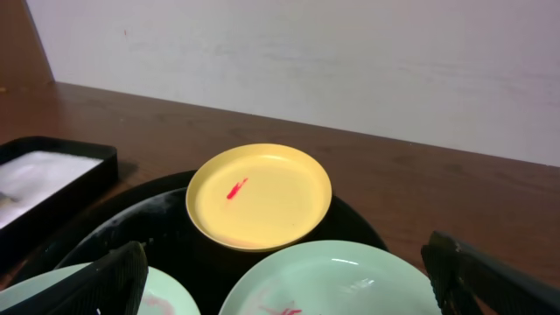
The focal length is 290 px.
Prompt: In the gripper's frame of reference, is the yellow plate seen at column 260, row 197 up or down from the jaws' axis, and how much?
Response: Down by 13.1 centimetres.

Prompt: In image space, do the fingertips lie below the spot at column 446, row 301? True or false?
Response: False.

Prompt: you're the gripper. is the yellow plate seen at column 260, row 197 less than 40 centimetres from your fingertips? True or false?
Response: True.

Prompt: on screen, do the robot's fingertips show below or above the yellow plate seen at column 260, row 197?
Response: Below.

